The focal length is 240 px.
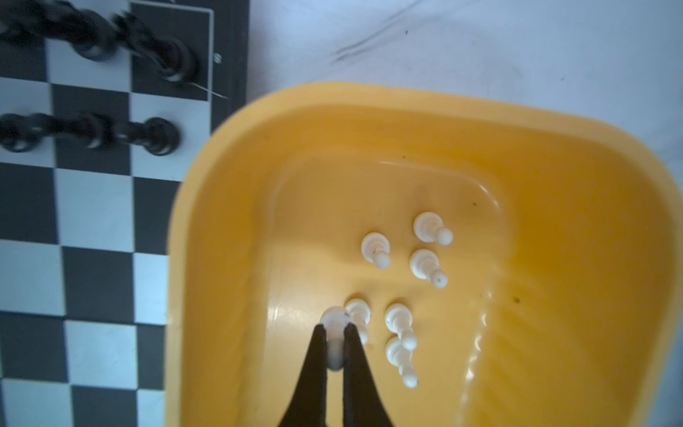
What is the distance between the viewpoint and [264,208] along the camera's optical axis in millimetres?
127

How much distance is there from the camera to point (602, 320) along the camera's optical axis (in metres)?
0.092

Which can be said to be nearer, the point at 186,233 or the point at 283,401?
the point at 186,233

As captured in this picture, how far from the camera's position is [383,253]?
0.116 m

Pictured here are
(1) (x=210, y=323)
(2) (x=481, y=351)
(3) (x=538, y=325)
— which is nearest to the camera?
(1) (x=210, y=323)

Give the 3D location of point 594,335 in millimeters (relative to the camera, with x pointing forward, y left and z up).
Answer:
(94, -103, -49)

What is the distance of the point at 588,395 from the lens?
9.5cm

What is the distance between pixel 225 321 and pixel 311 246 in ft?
0.173

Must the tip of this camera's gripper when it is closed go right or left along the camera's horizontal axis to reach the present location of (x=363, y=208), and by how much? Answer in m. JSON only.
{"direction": "right", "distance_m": 0.018}

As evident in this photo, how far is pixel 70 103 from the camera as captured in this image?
10.8cm

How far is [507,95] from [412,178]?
0.217ft

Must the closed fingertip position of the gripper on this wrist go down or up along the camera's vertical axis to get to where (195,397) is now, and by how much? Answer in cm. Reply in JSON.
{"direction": "down", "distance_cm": 1.7}

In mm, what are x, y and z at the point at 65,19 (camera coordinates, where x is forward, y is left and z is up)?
(89, 100, 64)

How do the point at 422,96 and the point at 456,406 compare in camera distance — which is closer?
the point at 422,96

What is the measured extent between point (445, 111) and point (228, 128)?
0.200 feet

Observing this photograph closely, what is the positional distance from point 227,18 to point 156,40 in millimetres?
32

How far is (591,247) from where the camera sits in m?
0.095

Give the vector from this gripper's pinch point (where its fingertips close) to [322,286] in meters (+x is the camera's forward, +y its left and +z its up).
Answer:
(0.045, 0.005, 0.004)

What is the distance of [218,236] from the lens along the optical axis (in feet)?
0.293

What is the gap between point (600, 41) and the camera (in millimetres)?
126

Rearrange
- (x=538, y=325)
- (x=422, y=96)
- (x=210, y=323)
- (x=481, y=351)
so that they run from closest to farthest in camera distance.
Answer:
1. (x=422, y=96)
2. (x=210, y=323)
3. (x=538, y=325)
4. (x=481, y=351)

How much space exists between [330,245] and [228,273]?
0.179 feet

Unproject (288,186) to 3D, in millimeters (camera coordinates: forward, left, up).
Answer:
(130, 24, 8)

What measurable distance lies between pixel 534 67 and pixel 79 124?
220 mm

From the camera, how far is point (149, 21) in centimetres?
10.4

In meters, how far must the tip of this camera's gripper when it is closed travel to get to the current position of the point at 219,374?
0.056

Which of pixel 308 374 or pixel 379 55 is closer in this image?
pixel 308 374
